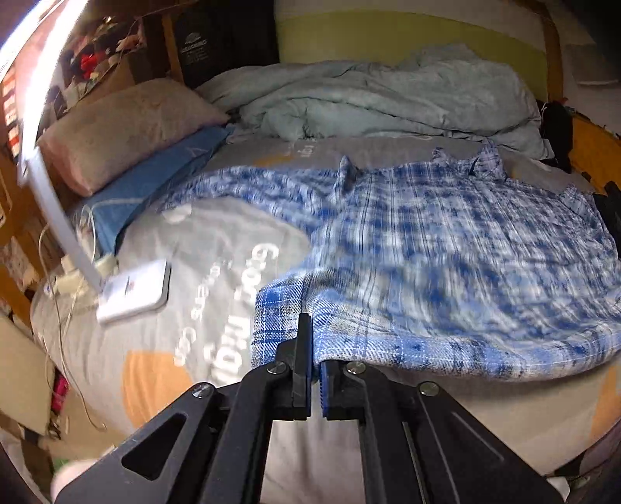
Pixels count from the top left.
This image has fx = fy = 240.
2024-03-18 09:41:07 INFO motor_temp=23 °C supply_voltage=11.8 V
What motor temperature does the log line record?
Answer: 23 °C
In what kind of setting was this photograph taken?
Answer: The photograph shows a bed, apparently in a bedroom.
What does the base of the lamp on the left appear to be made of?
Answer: The base of the lamp appears to be made of white plastic.
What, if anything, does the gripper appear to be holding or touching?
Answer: The gripper appears to be holding the edge of a blue and white checked piece of fabric.
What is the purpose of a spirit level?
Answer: A spirit level is used to check whether a surface is perfectly horizontal or vertical.
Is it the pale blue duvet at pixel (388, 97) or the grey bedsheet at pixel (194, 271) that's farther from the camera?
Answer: My answer is the pale blue duvet.
